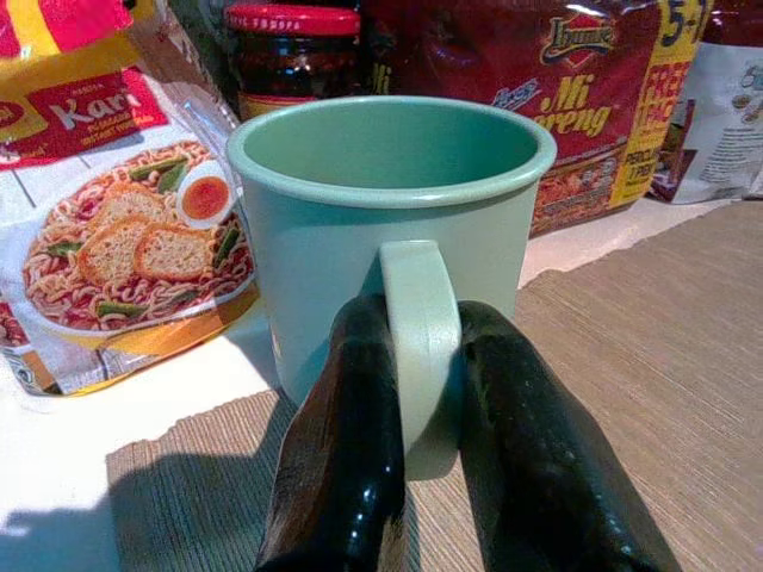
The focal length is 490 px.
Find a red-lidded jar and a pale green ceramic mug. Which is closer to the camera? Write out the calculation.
Red-lidded jar: at (295, 53), depth ≈ 21.2 cm
Pale green ceramic mug: at (401, 197), depth ≈ 9.6 cm
Compare the depths: 9.6 < 21.2
Closer: pale green ceramic mug
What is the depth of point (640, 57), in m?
0.243
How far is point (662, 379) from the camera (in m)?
0.181
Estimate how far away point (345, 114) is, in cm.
17.4
